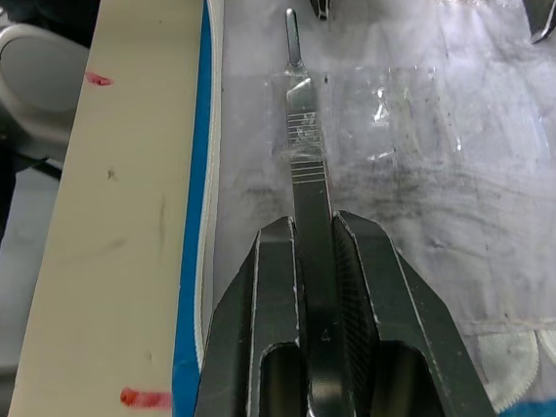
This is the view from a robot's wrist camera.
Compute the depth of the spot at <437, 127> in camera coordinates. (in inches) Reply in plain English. The spot at <437, 127> sits about 4.3 inches away.
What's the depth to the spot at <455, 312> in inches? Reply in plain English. It's about 3.7 inches away.
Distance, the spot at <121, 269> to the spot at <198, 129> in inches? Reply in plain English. Estimated: 1.7 inches.
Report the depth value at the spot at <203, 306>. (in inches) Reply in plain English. Roughly 3.7 inches.
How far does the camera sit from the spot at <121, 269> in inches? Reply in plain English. About 3.9 inches.
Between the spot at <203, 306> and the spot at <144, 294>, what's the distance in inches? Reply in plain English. My estimate is 0.7 inches.
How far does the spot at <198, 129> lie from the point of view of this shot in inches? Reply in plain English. 4.4 inches from the camera.
